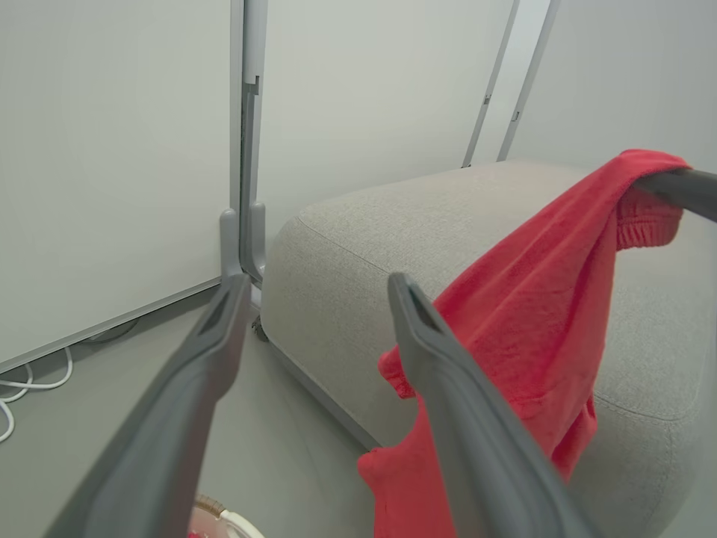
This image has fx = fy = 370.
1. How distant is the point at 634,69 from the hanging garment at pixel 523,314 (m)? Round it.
Roughly 1.31 metres
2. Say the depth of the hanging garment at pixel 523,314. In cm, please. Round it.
Roughly 20 centimetres
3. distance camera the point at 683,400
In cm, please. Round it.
Roughly 34 centimetres
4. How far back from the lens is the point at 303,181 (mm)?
Roughly 893 millimetres
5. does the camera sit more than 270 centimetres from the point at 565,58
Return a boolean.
False
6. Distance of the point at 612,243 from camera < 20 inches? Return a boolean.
True
